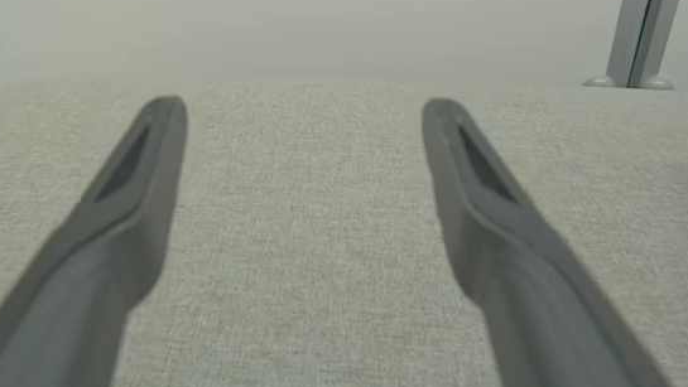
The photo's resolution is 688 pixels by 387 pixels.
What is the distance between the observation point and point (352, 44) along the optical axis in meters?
0.755

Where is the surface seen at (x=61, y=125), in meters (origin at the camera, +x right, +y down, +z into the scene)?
(-0.195, -0.046, 0.418)

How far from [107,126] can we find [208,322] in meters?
0.195

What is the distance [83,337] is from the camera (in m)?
0.071

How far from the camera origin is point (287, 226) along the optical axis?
0.321 metres

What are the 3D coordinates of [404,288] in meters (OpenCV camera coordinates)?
(0.027, 0.041, 0.290)

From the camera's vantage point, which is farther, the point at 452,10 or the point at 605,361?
the point at 452,10

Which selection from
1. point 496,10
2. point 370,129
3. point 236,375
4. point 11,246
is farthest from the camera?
point 496,10

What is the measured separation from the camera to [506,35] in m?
0.732

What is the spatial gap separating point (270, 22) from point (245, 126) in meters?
0.382

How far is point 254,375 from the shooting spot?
0.255 meters

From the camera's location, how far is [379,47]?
75.4 centimetres

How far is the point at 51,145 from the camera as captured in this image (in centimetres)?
39.2

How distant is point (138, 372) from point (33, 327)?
201 millimetres

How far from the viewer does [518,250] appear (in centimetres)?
7.7

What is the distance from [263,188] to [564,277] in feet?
0.932

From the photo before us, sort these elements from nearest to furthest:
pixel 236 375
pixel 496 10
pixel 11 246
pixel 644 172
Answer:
pixel 236 375, pixel 11 246, pixel 644 172, pixel 496 10

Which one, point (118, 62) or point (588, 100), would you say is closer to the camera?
point (588, 100)

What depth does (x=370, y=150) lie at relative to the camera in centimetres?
38.0

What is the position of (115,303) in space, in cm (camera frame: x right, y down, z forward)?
(-2.8, 1.3, 7.8)

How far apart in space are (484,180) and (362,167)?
277 mm

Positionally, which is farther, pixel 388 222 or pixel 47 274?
pixel 388 222

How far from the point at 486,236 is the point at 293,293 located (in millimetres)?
215
